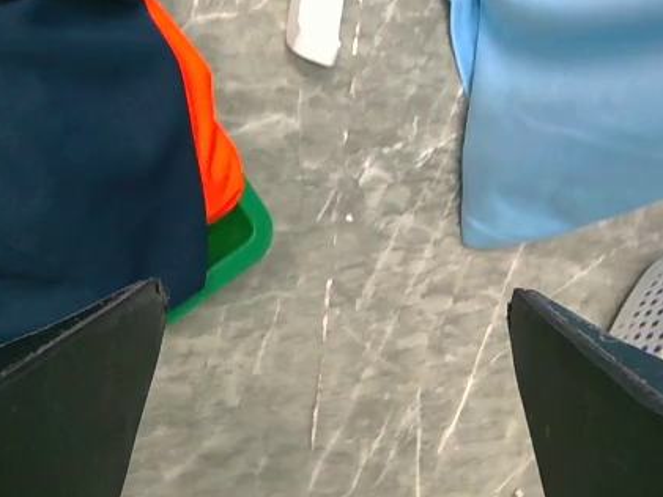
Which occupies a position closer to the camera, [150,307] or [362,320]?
[150,307]

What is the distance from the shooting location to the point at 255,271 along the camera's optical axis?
37.8 cm

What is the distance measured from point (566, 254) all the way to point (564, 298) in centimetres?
3.6

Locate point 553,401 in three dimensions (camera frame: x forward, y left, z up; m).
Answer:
(0.116, -0.042, -0.029)

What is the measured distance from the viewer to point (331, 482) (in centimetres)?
39.2

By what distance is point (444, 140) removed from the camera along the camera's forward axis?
1.467 feet

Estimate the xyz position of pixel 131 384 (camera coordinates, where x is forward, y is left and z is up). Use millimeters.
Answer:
(133, 42, -29)

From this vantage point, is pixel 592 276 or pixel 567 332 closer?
pixel 567 332

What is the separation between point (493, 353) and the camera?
1.494 feet

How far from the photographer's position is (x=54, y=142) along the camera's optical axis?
0.22m

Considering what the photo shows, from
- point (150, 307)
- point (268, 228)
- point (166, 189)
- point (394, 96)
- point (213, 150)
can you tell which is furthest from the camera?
point (394, 96)

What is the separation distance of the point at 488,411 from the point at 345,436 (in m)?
0.12

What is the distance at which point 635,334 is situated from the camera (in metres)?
0.47

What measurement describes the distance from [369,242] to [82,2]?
0.768 feet

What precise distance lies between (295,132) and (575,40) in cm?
17.9

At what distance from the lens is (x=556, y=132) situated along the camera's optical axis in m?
0.36

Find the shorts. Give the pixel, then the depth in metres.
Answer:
(2, 114), 0.211 metres

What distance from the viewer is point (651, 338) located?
0.44 meters
